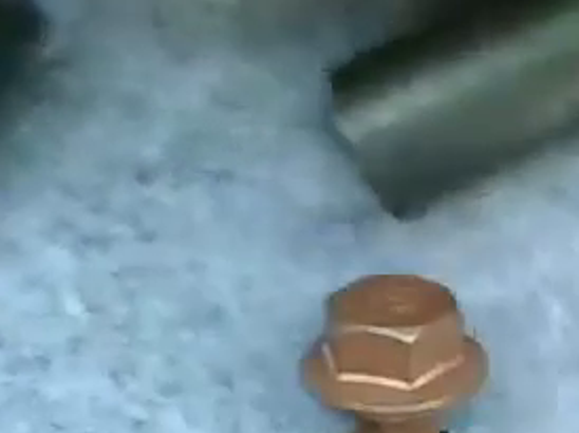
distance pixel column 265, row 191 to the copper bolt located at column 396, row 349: 1 inch
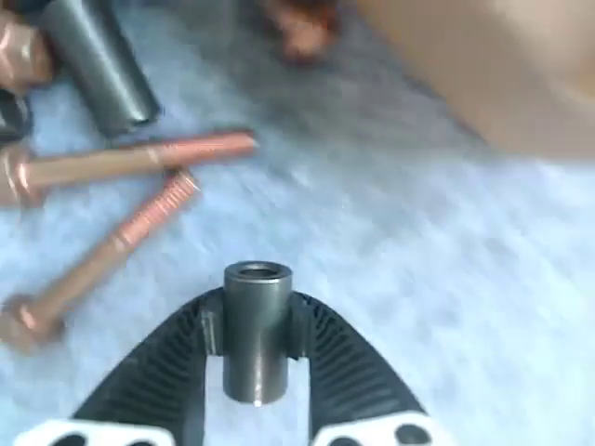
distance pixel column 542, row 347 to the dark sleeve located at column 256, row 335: 5 inches
